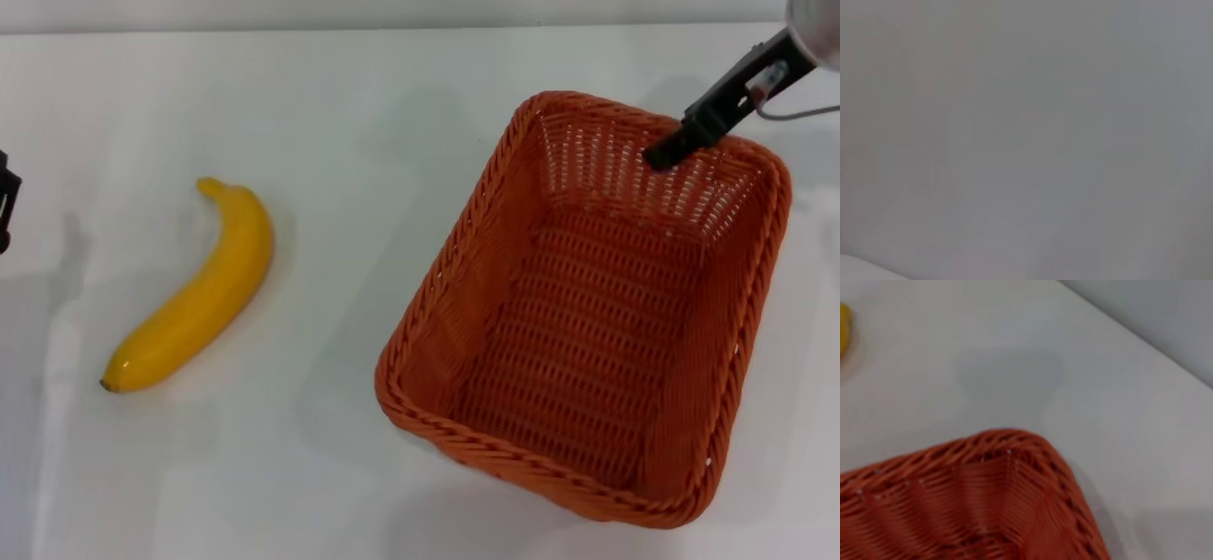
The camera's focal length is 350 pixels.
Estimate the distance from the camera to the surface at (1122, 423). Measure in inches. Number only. 12.7
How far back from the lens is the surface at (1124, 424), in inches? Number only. 12.7
